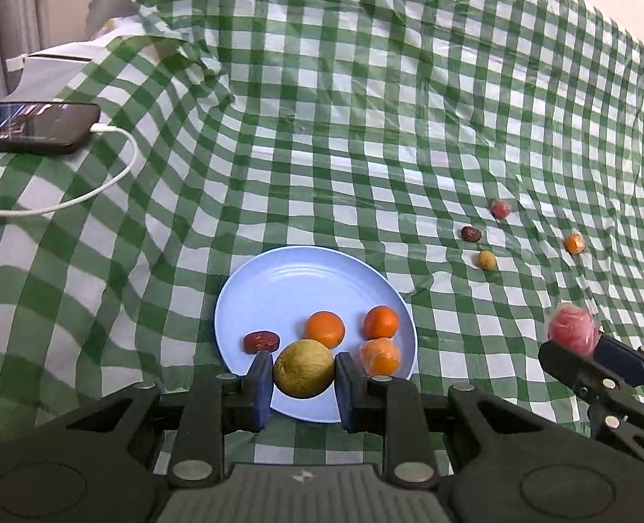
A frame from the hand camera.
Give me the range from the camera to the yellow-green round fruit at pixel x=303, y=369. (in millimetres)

135mm.

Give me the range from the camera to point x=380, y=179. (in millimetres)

583mm.

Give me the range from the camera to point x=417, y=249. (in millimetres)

491mm.

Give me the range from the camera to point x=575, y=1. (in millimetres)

525mm.

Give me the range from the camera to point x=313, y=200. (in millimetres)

518mm.

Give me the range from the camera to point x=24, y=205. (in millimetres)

214mm.

